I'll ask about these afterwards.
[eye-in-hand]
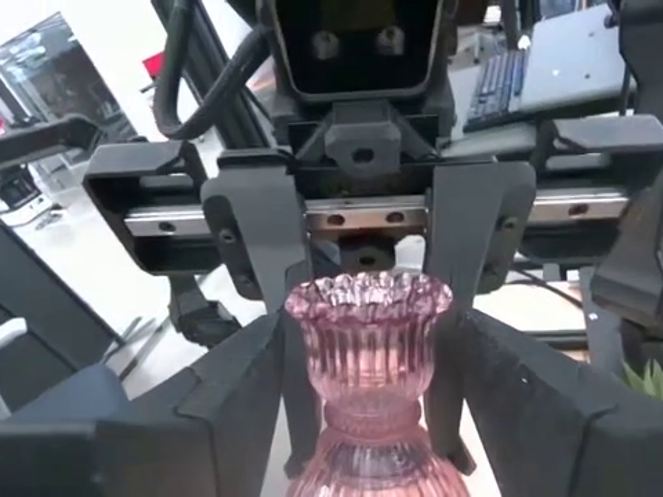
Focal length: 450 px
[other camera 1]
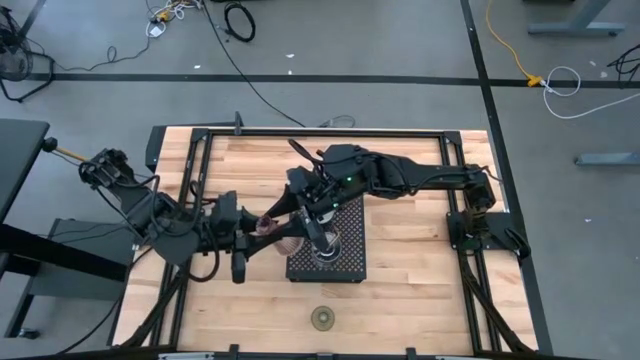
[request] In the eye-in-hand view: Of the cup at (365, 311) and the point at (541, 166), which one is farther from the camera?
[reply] the point at (541, 166)
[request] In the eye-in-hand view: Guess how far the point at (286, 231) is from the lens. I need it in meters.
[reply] ~0.132 meters
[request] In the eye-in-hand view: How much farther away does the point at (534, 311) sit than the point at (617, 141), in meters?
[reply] ~0.500 meters
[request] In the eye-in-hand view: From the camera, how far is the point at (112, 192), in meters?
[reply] ~0.144 meters
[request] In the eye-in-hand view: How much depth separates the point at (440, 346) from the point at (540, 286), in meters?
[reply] ~0.569 meters
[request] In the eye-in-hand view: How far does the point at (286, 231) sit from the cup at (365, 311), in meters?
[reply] ~0.049 meters
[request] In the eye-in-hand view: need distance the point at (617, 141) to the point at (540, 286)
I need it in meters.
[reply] ~0.588 meters
